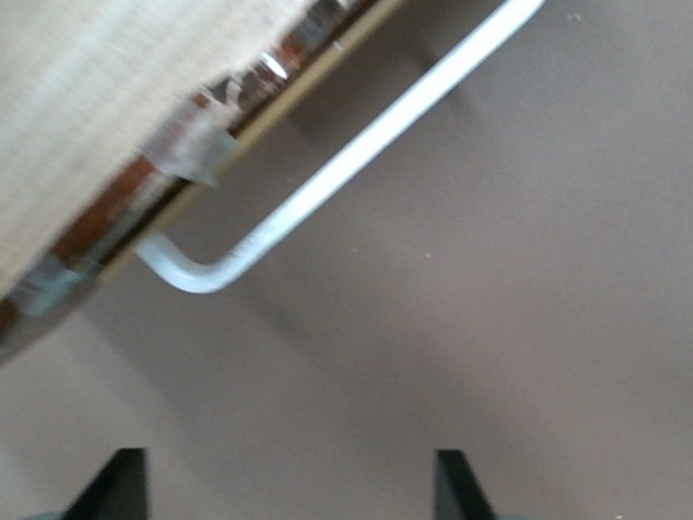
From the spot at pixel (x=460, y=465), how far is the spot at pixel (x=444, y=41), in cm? 24.7cm
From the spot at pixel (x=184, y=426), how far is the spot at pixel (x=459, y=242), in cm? 21.7cm
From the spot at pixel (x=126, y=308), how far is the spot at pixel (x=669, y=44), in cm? 35.1cm
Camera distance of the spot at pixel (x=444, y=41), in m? 0.318m
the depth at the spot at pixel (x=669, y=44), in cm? 30.9cm
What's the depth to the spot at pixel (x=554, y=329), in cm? 34.9cm
